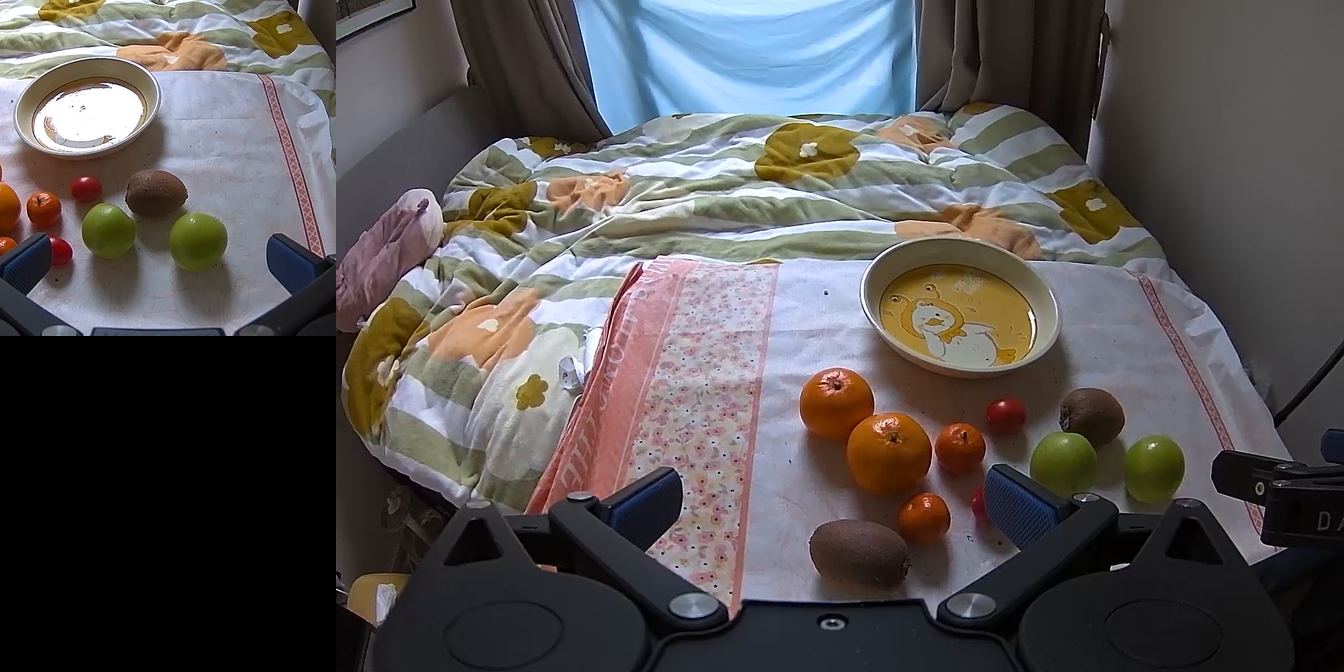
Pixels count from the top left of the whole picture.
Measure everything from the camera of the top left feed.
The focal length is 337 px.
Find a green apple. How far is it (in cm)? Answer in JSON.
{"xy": [198, 240], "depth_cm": 28.9}
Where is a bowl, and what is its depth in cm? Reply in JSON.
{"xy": [24, 105], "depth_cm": 44.3}
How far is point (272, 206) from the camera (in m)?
0.361
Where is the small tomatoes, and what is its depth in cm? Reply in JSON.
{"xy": [85, 189], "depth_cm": 35.9}
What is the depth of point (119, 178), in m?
0.391
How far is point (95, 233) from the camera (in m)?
0.301
